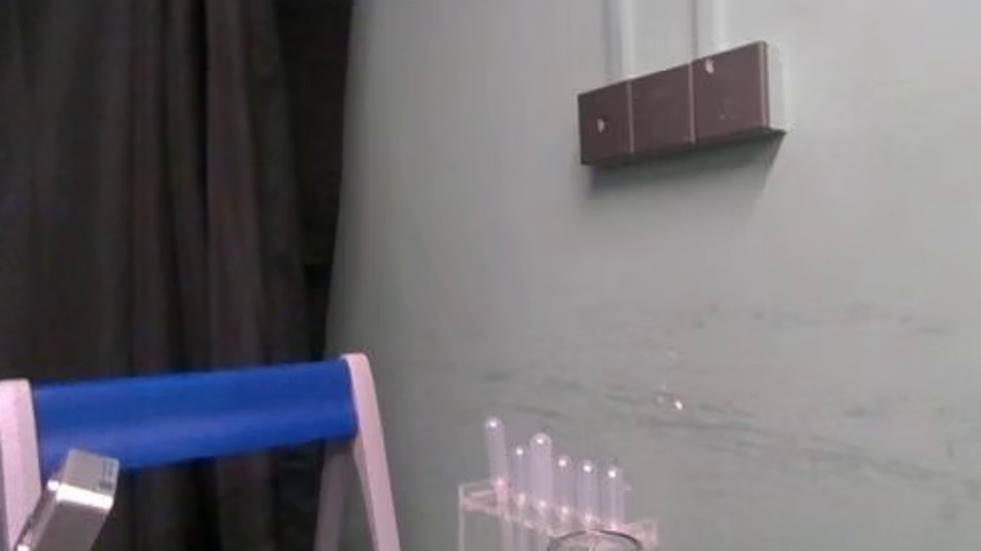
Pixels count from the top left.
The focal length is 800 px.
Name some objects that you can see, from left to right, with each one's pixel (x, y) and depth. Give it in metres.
1. clear test tube: [499, 473]; 0.585 m
2. clear test tube: [517, 457]; 0.564 m
3. clear test tube: [539, 447]; 0.547 m
4. clear test tube: [566, 471]; 0.530 m
5. clear test tube: [588, 475]; 0.513 m
6. clear test tube: [614, 481]; 0.499 m
7. brown wall switch box: [729, 95]; 0.804 m

